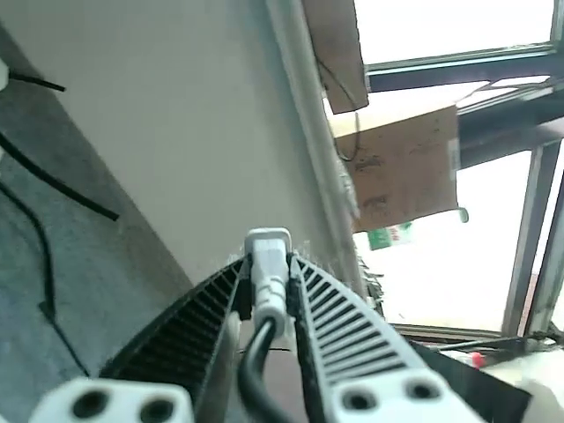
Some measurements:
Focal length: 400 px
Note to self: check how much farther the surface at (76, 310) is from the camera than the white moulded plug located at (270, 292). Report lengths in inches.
8.7
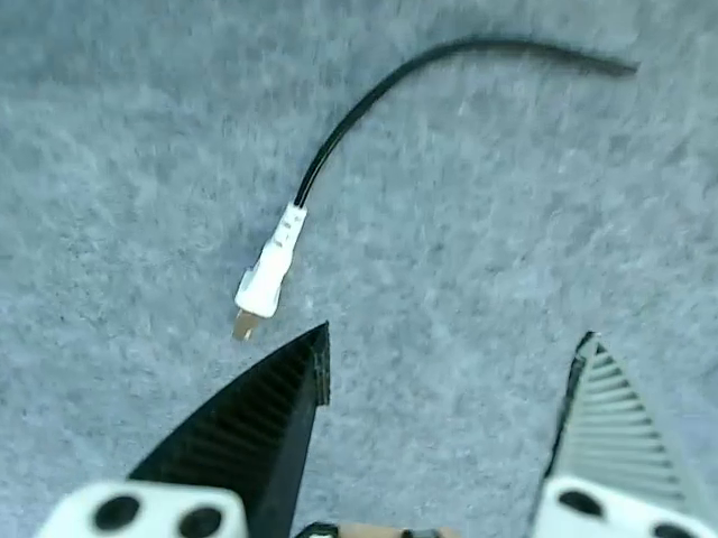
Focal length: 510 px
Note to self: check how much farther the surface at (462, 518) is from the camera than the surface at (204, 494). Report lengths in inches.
6.9
